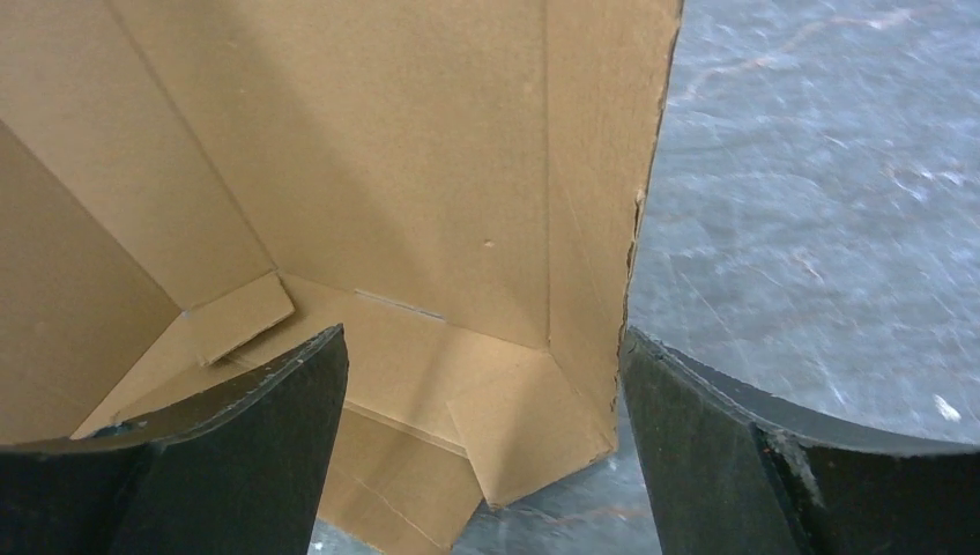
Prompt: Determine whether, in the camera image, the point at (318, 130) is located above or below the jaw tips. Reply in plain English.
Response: In the camera image, the point at (318, 130) is above the jaw tips.

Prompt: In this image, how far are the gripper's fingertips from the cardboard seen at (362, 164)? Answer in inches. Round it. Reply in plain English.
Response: The Euclidean distance from the gripper fingertips to the cardboard seen at (362, 164) is 4 inches.

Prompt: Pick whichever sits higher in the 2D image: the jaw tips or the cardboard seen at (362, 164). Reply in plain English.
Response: In the 2D image, the cardboard seen at (362, 164) appears higher than the jaw tips.

